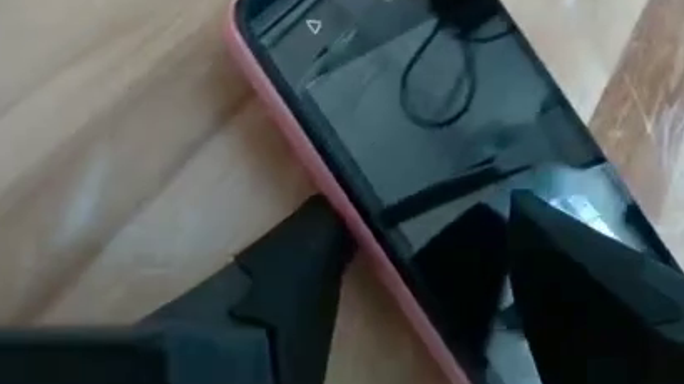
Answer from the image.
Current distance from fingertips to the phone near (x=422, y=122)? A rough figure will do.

2 cm

